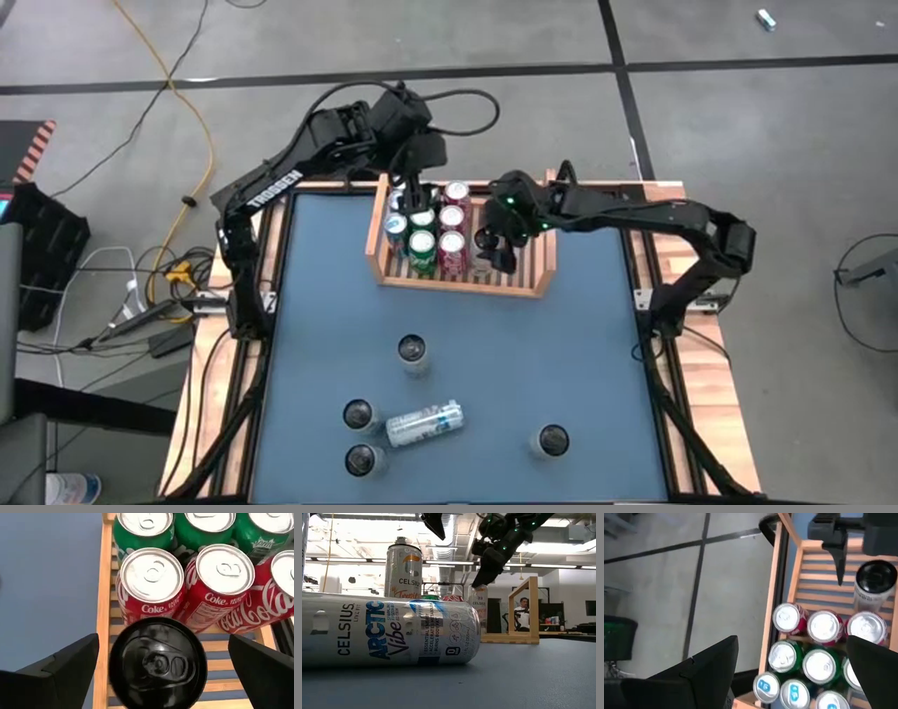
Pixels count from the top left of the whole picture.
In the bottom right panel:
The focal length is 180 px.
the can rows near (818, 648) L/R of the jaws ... right
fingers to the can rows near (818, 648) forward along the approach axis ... 17 centimeters
